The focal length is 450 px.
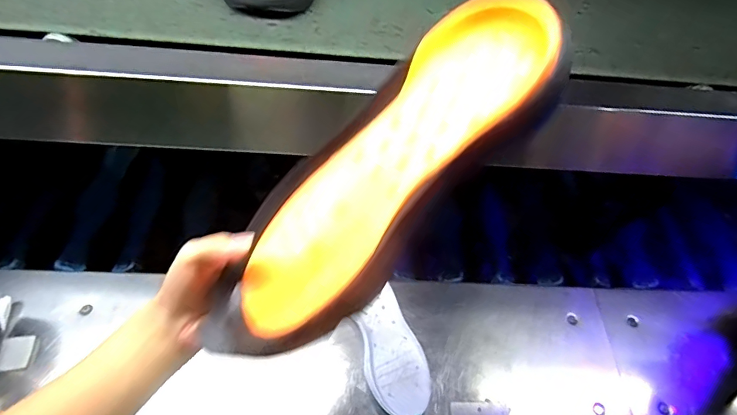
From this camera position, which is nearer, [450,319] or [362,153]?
[362,153]

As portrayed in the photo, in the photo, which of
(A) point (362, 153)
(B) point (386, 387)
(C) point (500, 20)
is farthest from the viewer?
(B) point (386, 387)

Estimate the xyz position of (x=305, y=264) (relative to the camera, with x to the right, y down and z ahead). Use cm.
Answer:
(-4.4, 3.9, 31.9)

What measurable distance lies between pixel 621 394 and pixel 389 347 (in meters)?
0.365

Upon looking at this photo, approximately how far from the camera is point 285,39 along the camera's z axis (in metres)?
0.452

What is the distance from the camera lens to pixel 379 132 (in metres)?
0.326

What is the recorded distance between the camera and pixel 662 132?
30.41 inches

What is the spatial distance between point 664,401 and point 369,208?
25.89 inches

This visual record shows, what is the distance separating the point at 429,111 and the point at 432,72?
2.9 centimetres

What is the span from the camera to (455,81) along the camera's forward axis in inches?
12.35

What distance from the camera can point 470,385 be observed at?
68.2cm

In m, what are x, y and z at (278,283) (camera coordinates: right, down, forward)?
(-0.063, 0.053, 0.320)

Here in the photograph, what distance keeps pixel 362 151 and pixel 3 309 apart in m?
0.649

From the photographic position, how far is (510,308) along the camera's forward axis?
0.748m

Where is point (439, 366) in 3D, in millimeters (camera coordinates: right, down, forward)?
(110, 243, 698)

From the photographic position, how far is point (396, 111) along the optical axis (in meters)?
0.327

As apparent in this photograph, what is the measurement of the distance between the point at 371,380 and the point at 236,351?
1.326 feet

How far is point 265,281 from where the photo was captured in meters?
0.326

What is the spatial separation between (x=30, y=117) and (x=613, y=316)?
0.947 m

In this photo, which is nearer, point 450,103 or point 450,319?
point 450,103

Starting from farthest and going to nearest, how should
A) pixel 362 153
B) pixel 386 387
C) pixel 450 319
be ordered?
pixel 450 319, pixel 386 387, pixel 362 153

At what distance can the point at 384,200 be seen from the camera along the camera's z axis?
31.2 centimetres
